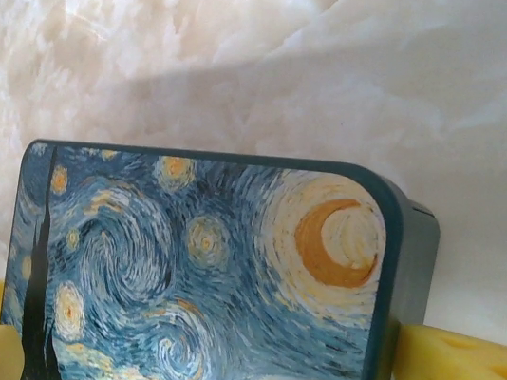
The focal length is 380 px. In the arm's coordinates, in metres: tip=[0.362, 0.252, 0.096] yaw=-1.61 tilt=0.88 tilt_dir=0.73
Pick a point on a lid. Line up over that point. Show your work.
Lid: pixel (204, 285)
Where the gripper would land: (228, 337)
Error right in the picture ≈ -0.008 m
Error up in the picture ≈ 0.014 m
Picture right, in the arm's axes = (cos(yaw), sin(yaw)) = (cos(-1.61), sin(-1.61)) = (-0.039, -0.999)
Picture up, in the arm's axes = (-sin(yaw), cos(yaw)) = (0.999, -0.039)
Move = error right × picture right + error up × picture up = -0.008 × (-0.039, -0.999) + 0.014 × (0.999, -0.039) = (0.014, 0.007) m
Goal = tip + move = (0.362, 0.252) + (0.014, 0.007) = (0.376, 0.259) m
Distance to move = √(0.014² + 0.007²) = 0.016 m
Lined up already (within 0.02 m)? 0.016 < 0.02, so yes
